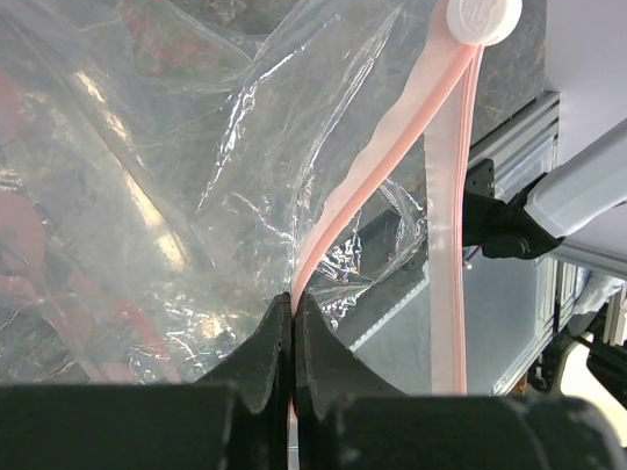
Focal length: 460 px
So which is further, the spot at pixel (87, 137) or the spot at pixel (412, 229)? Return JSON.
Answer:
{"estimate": "spot at pixel (412, 229)"}
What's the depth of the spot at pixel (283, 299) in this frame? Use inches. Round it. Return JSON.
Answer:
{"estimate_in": 5}
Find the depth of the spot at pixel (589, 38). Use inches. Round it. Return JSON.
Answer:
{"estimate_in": 25}
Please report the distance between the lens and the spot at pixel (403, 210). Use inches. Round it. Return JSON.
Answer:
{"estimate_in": 21}
